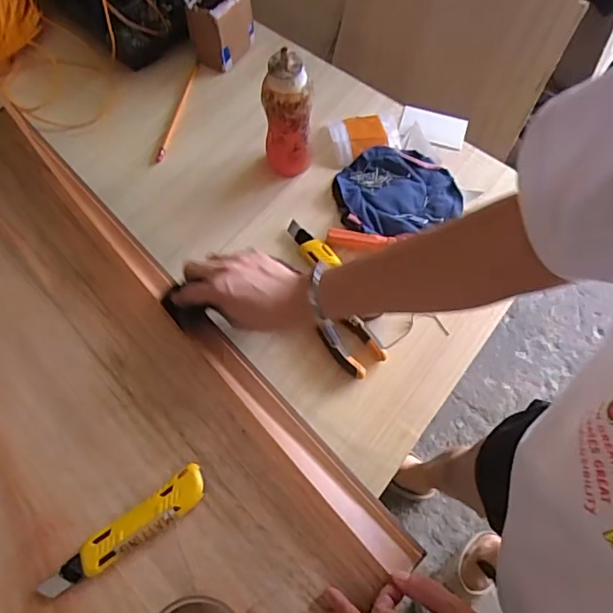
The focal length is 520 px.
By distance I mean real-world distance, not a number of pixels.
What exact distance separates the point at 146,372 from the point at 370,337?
0.249 meters

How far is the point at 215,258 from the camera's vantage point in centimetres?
54.1

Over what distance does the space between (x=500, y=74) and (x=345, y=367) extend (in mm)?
1026

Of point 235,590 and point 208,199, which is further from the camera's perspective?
point 208,199

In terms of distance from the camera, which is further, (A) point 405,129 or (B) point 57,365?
(A) point 405,129

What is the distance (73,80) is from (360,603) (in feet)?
2.496

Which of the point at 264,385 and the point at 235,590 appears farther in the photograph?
the point at 264,385

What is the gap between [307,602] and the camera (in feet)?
1.534

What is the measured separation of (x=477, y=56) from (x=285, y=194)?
0.828 metres

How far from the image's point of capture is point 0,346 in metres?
0.554

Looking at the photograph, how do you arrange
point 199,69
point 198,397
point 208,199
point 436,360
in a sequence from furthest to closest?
1. point 199,69
2. point 208,199
3. point 436,360
4. point 198,397

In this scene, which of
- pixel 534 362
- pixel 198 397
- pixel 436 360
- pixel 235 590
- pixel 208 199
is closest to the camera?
pixel 235 590

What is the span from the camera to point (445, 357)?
0.605 meters

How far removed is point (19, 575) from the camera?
0.470 meters

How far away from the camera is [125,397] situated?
53.7 centimetres

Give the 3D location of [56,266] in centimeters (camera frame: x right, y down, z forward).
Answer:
(-28.4, -4.6, 58.4)

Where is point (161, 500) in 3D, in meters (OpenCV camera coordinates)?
(-0.135, 0.181, 0.480)

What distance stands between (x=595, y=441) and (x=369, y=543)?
0.716 ft

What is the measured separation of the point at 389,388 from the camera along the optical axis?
1.940ft

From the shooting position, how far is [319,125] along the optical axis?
725 millimetres

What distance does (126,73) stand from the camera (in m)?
0.764

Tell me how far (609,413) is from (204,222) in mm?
500

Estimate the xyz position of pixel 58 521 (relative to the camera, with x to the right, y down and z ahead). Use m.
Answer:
(-0.236, 0.204, 0.489)
